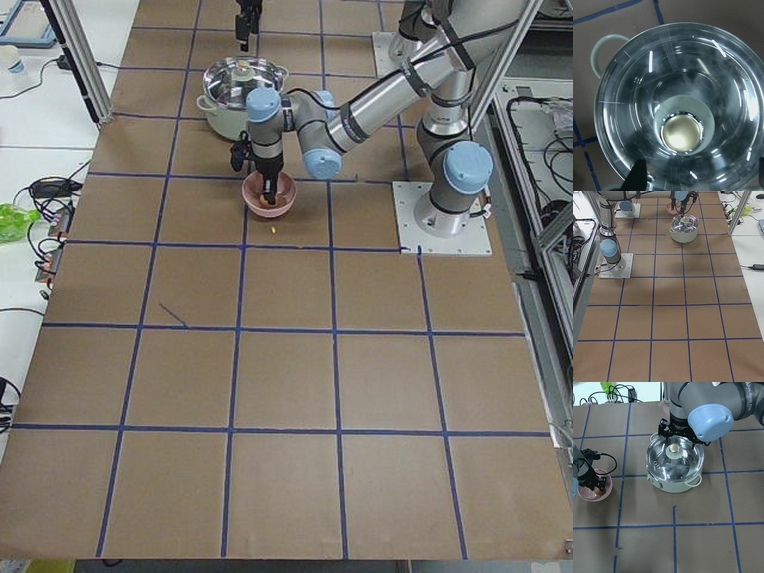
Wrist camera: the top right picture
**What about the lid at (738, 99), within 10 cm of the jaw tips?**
no

